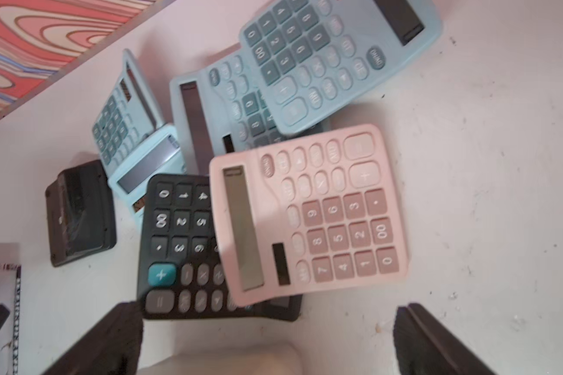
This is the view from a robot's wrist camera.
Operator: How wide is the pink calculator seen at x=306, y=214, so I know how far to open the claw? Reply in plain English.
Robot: The real-world width of the pink calculator seen at x=306, y=214 is close to 14.8cm.
